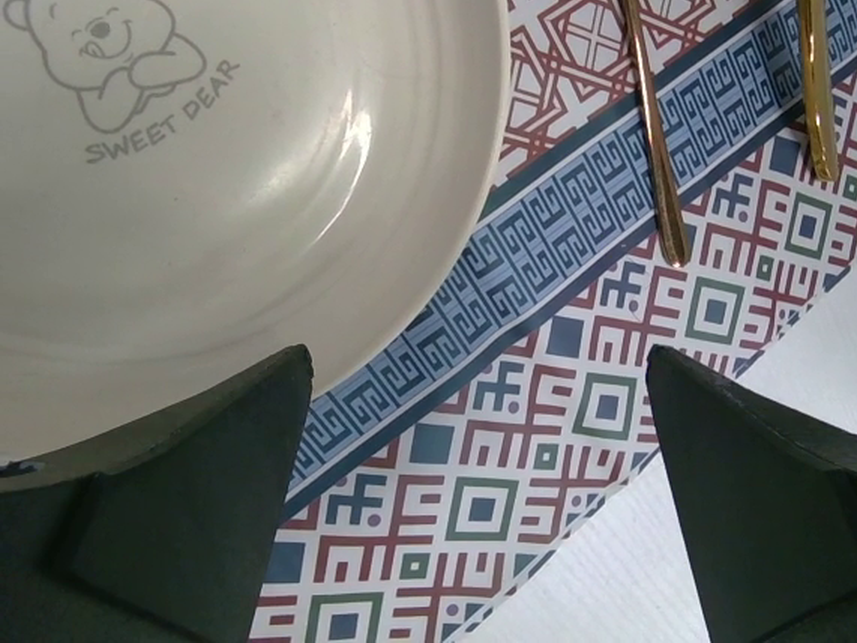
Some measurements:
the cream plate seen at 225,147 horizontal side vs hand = left
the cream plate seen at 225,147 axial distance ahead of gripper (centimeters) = 5.2
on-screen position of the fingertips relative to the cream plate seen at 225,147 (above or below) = below
